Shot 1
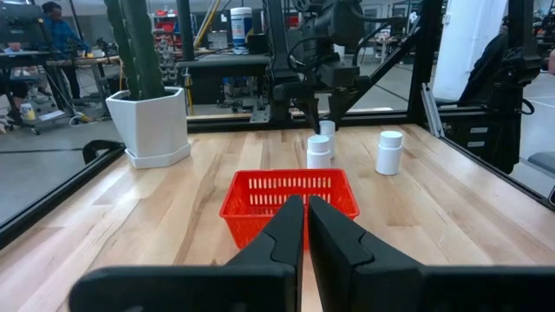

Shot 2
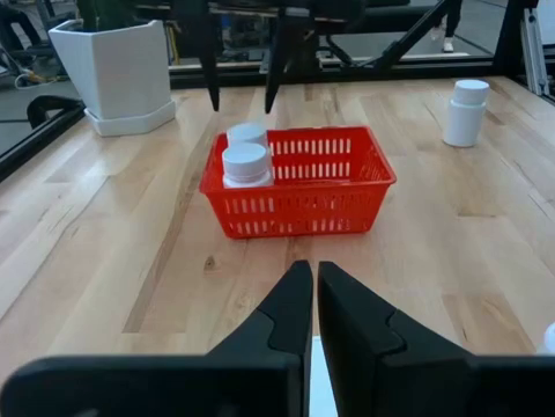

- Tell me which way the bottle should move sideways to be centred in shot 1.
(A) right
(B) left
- B
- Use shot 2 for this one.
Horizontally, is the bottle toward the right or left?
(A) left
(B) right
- B
